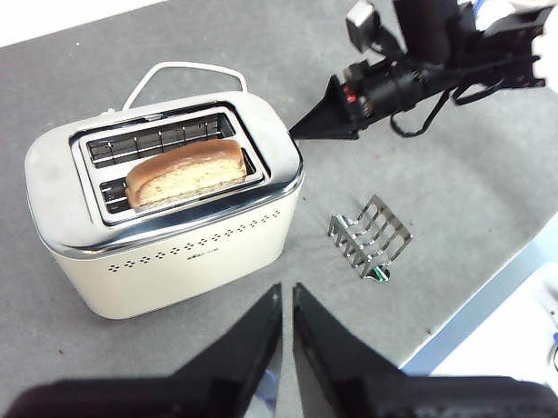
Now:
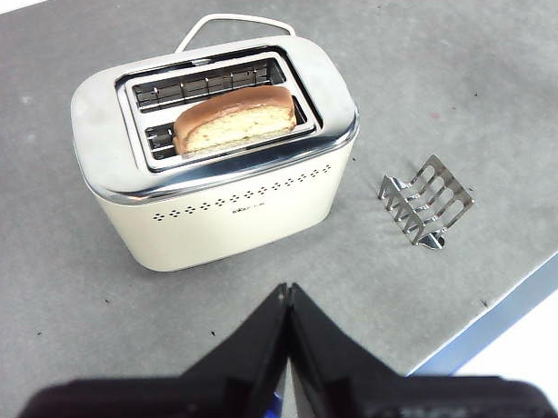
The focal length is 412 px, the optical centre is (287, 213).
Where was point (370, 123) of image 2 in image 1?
[318, 164]
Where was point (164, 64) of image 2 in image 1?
[117, 120]
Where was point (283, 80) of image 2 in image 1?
[233, 133]
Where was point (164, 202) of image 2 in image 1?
[119, 254]
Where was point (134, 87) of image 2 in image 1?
[88, 143]
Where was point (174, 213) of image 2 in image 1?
[130, 264]
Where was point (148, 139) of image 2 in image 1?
[102, 192]
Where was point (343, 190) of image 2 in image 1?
[295, 228]
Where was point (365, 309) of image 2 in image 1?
hidden
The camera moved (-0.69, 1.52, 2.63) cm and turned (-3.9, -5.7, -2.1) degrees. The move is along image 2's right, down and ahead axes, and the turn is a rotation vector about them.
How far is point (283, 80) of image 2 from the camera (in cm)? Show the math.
Match in image 1: (233, 133)
Lens distortion: small
Without the rotation = (233, 133) rotated by (3.9, 5.7, 2.1) degrees = (277, 103)
Disparity in y = 103 - 80 = 23 px
Pixels from centre = 103 - 213 = -110 px
Depth = (focal length * move down - pixels from centre * move ahead) / disparity = (412 * 1.52 - (-110) * 2.63) / 23 = (626.24 - (-289.3)) / 23 = 915.54 / 23 = 39.8 cm
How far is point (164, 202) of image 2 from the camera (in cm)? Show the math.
Match in image 1: (119, 254)
Lens distortion: small
Without the rotation = (119, 254) rotated by (3.9, 5.7, 2.1) degrees = (165, 220)
Disparity in y = 220 - 202 = 18 px
Pixels from centre = 220 - 213 = 7 px
Depth = (focal length * move down - pixels from centre * move ahead) / disparity = (412 * 1.52 - 7 * 2.63) / 18 = (626.24 - 18.41) / 18 = 607.83 / 18 = 33.8 cm
